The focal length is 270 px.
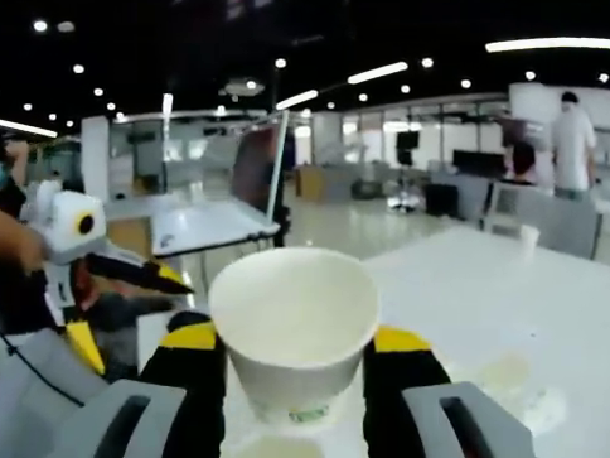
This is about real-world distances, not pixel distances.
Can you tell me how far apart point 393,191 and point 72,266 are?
18.845 feet

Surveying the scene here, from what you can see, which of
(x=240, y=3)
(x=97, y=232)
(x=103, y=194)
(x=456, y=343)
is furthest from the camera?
(x=103, y=194)

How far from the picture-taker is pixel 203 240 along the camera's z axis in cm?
50.7

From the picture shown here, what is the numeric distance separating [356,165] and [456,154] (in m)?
2.207

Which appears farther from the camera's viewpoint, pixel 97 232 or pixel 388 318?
pixel 388 318

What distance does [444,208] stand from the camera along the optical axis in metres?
3.953

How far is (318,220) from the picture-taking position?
14.237 ft

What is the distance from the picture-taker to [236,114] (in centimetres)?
570.2

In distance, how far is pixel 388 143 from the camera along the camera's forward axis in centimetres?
543.4

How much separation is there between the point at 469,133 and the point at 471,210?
2.210 meters

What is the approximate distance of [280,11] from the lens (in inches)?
16.74

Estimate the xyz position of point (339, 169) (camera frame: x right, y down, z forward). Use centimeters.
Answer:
(72.3, -121.5, 538.4)

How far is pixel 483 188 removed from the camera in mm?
3306

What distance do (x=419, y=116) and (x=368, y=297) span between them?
6.121 metres

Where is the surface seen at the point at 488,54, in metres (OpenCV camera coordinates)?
(3.064, -2.727, 2.870)

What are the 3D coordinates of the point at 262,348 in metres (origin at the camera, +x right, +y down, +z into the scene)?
(-0.013, 0.038, 0.077)

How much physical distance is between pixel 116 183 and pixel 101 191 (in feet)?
1.427

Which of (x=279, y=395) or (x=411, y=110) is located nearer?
(x=279, y=395)

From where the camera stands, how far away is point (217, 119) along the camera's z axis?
565.0 centimetres

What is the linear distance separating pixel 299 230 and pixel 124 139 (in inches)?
186.01

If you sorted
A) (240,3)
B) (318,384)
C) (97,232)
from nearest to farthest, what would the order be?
(318,384), (97,232), (240,3)

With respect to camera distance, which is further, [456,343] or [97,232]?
[456,343]

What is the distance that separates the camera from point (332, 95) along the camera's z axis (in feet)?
18.802
